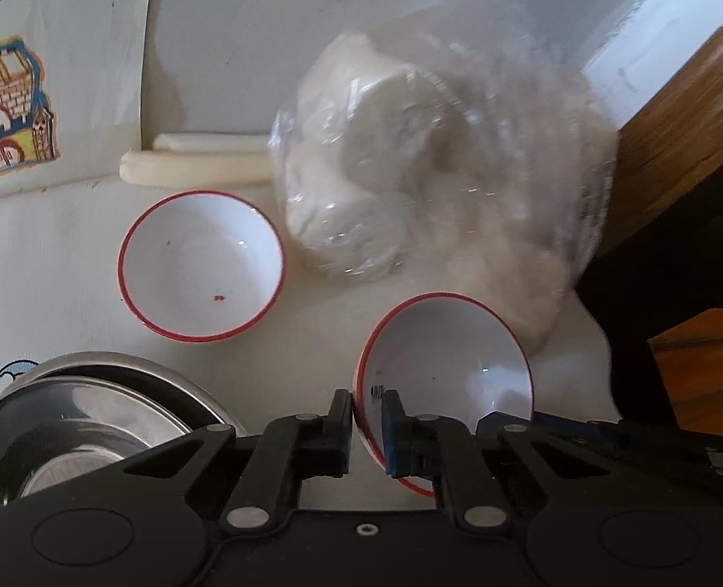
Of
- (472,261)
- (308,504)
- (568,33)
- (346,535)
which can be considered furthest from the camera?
(568,33)

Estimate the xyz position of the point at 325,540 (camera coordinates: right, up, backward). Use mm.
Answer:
(-6, -38, -54)

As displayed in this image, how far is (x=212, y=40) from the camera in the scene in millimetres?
188

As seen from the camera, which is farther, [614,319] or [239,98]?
[614,319]

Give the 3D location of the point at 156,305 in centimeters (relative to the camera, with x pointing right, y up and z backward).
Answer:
(-11.4, -0.6, -20.4)

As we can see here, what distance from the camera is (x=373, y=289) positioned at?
268 mm

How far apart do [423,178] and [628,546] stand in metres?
0.18

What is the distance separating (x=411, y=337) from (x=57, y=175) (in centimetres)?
25.7

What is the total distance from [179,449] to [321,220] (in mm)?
153

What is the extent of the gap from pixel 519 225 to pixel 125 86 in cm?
23.5

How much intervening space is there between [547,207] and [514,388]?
0.09 metres

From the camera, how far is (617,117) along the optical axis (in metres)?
0.28

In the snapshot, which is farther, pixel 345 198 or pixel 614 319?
pixel 614 319

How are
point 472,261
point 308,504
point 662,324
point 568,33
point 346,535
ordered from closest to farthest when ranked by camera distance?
point 346,535
point 308,504
point 472,261
point 568,33
point 662,324

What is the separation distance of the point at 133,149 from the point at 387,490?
269mm

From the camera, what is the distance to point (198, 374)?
0.683 ft

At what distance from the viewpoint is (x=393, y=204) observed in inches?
8.29

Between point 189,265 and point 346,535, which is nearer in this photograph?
point 346,535

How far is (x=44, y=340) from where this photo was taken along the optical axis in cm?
18.1

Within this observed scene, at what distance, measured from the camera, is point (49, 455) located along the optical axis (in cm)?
14.6

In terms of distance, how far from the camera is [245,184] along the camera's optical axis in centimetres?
26.2

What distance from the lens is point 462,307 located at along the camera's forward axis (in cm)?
17.6

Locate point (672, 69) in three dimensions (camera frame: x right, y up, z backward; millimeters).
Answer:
(247, 182, -212)
